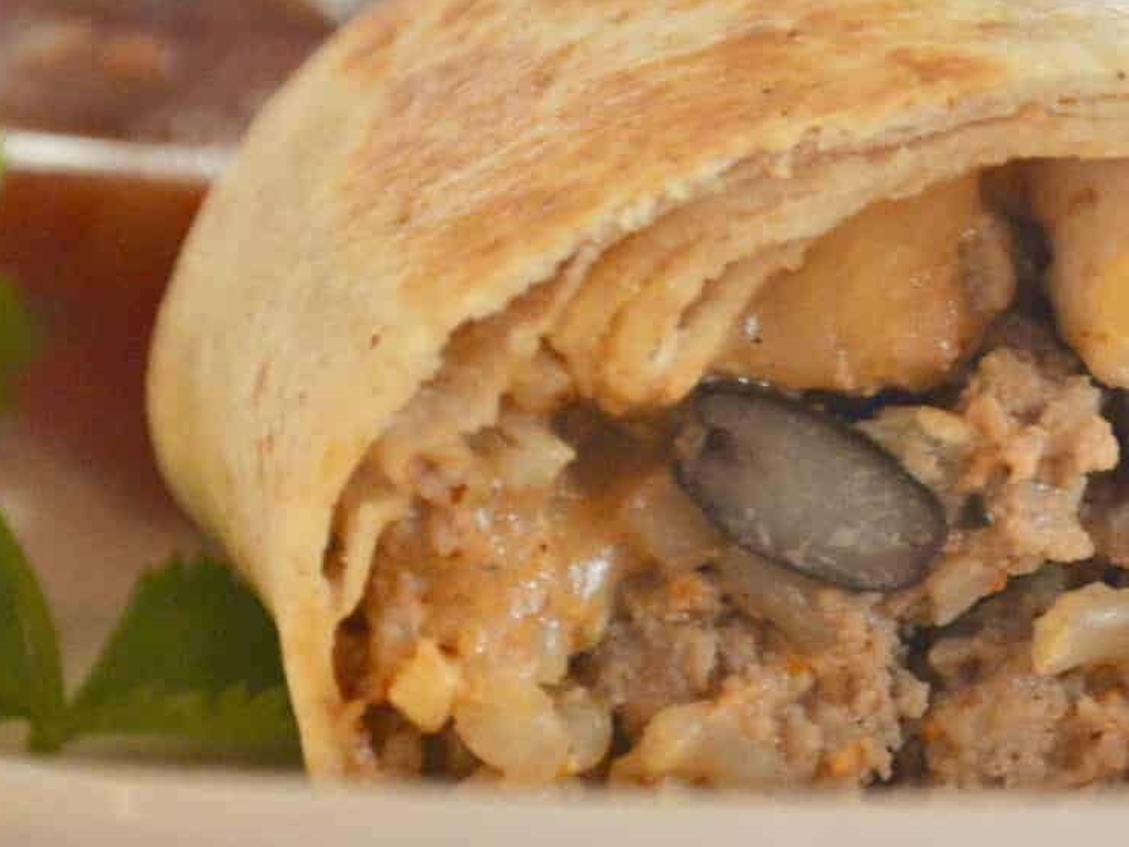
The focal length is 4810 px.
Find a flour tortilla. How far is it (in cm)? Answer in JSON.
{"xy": [792, 130], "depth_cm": 21.7}
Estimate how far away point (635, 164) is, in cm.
21.9
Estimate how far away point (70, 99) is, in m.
0.31
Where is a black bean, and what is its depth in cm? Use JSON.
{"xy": [807, 492], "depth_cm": 22.8}
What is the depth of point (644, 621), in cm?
22.9
